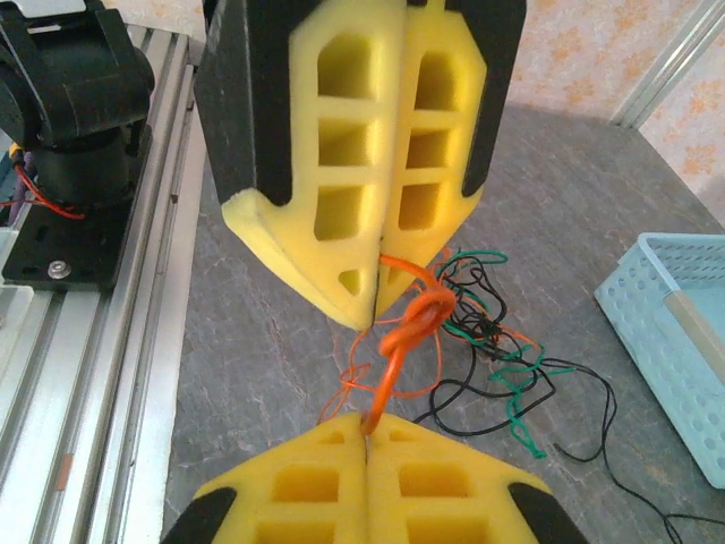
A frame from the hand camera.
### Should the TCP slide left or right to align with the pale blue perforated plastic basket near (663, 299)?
Hmm, right.

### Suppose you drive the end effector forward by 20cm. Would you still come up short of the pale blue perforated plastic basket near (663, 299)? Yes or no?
Yes

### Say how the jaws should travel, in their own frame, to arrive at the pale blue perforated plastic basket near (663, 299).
It's 24.8cm right, 11.3cm down and 25.2cm forward.

